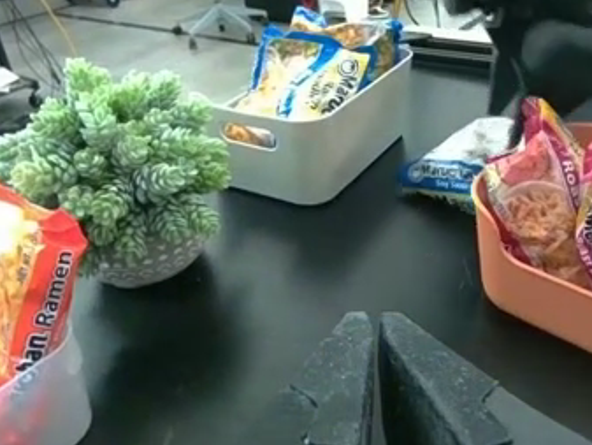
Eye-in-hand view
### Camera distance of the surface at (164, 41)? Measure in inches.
154.1 in.

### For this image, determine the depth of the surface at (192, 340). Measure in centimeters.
36.6 cm.

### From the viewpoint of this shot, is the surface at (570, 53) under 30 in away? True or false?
True.

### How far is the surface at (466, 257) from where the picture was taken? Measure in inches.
16.0 in.

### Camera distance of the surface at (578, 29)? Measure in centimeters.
33.8 cm.

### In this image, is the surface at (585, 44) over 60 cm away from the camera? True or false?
False.

